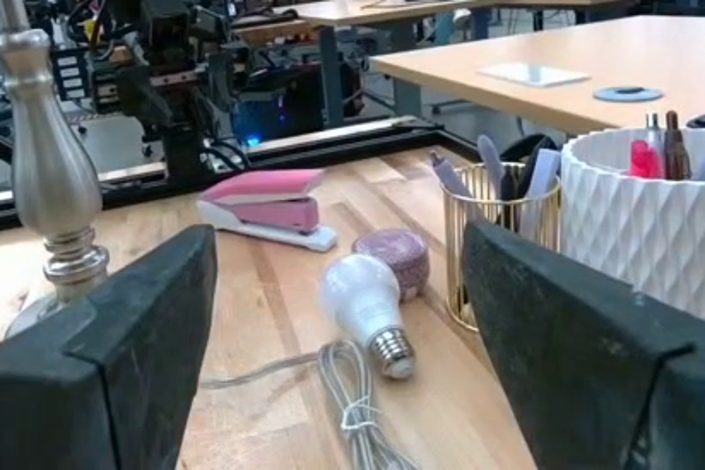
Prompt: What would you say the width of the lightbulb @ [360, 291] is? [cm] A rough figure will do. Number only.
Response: 5

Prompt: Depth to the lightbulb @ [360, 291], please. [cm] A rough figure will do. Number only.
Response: 38

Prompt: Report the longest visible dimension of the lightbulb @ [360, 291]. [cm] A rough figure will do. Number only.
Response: 8

